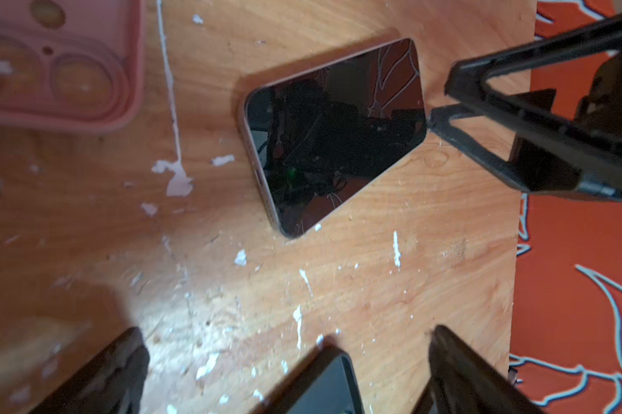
Question: how to center the jaws on the pink silicone case at (5,27)? left or right, up or down, how much
Roughly is fine.
Answer: 76 mm to the left, then 88 mm up

Question: how far till the fingertips are even with the pink silicone case at (5,27)
Roughly is fine.
Answer: approximately 27 mm

